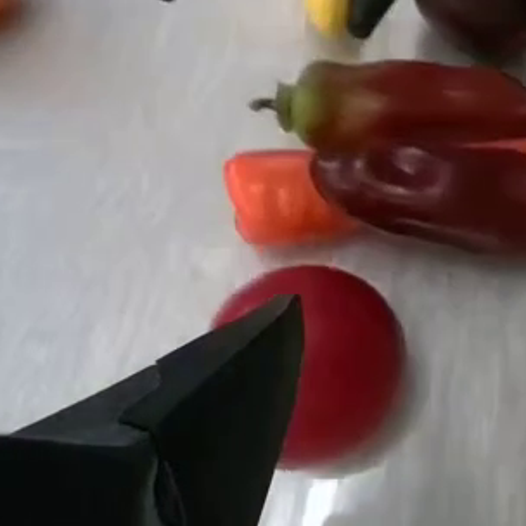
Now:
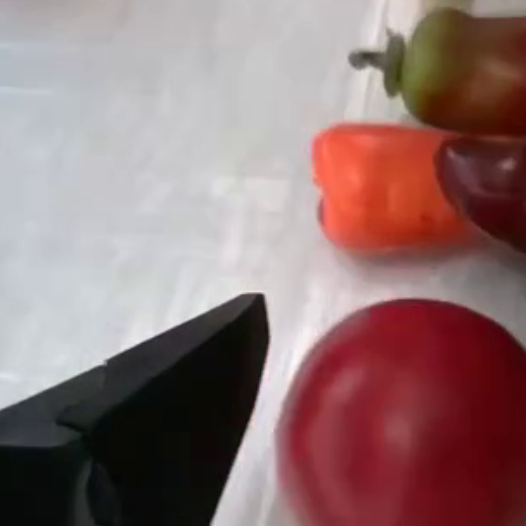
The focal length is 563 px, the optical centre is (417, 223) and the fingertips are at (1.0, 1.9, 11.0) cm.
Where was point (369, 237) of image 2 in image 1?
[271, 233]
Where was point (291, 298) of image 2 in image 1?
[221, 289]
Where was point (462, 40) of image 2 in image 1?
[332, 83]
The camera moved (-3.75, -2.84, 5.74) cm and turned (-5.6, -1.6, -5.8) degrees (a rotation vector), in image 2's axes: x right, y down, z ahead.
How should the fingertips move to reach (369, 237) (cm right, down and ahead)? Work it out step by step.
In image 1: (271, 233)
Lens distortion: small
With the camera's turn undone = (271, 233) rotated by (5.6, 1.6, 5.8) degrees = (290, 164)
Parallax in x = 290 - 369 = -79 px
Pixels from centre = 290 - 417 = -127 px
Depth = (focal length * move right - pixels from centre * move ahead) / parallax = (563 * (-3.75) - (-127) * 5.74) / (-79) = (-2111.25 - (-728.98)) / (-79) = -1382.27 / (-79) = 17.5 cm
Right of the camera = (x - centre x) * depth / focal length = (369 - 417) * 17.5 / 563 = -1.5 cm
Down from the camera = (y - centre y) * depth / focal length = (237 - 223) * 17.5 / 563 = 0.4 cm
Offset = (right, down, depth) - fingertips = (-1.5, 0.4, 17.5) - (1.0, 1.9, 11.0) = (-2.5, -1.5, 6.5) cm
Would closing now pinch that exact spot? no
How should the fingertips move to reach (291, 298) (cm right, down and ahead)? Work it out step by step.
In image 1: (221, 289)
Lens distortion: small
With the camera's turn undone = (221, 289) rotated by (5.6, 1.6, 5.8) degrees = (237, 214)
Parallax in y = 214 - 298 = -84 px
Pixels from centre = 214 - 223 = -9 px
Depth = (focal length * move down - pixels from centre * move ahead) / parallax = (563 * (-2.84) - (-9) * 5.74) / (-84) = (-1598.92 - (-51.66)) / (-84) = -1547.26 / (-84) = 18.4 cm
Right of the camera = (x - centre x) * depth / focal length = (291 - 417) * 18.4 / 563 = -4.1 cm
Down from the camera = (y - centre y) * depth / focal length = (298 - 223) * 18.4 / 563 = 2.5 cm
Offset = (right, down, depth) - fingertips = (-4.1, 2.5, 18.4) - (1.0, 1.9, 11.0) = (-5.1, 0.6, 7.4) cm
Would closing now pinch that exact spot? no
